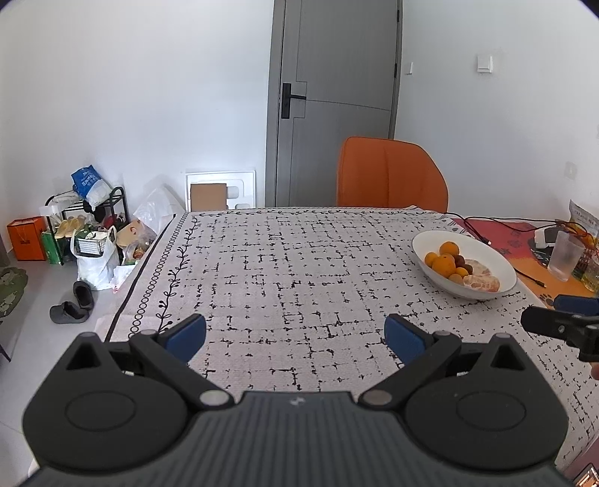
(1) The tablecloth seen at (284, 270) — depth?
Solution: approx. 16.2 in
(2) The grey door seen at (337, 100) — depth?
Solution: approx. 63.6 in
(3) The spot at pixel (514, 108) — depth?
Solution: approx. 29.9 in
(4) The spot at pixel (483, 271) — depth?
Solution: approx. 16.0 in
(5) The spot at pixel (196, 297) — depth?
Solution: approx. 13.7 in
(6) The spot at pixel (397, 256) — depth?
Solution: approx. 18.7 in
